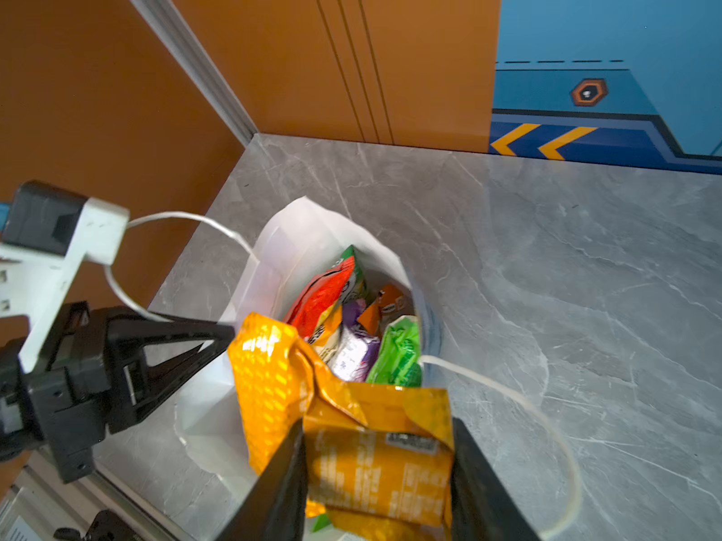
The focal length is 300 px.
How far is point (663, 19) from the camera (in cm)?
35.6
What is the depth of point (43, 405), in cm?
15.4
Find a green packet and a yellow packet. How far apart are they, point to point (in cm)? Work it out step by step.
Green packet: pixel (397, 369), depth ≈ 26.4 cm
Yellow packet: pixel (379, 431), depth ≈ 8.0 cm
Difference in the image plane ≈ 4.8 cm
Depth difference = 26.4 - 8.0 = 18.4 cm
Straight-line distance = √(difference in the image plane² + depth difference²) = √(4.8² + 18.4²) = 19.0 cm
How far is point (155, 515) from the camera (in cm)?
45.5
